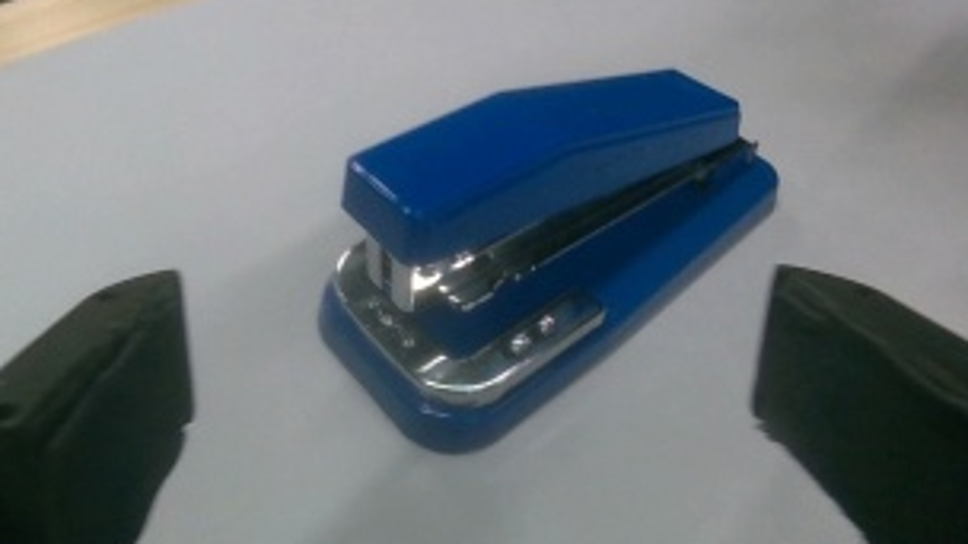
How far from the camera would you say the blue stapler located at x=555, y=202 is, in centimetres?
Looks like 14.5 centimetres.

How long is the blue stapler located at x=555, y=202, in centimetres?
My estimate is 11.6 centimetres.

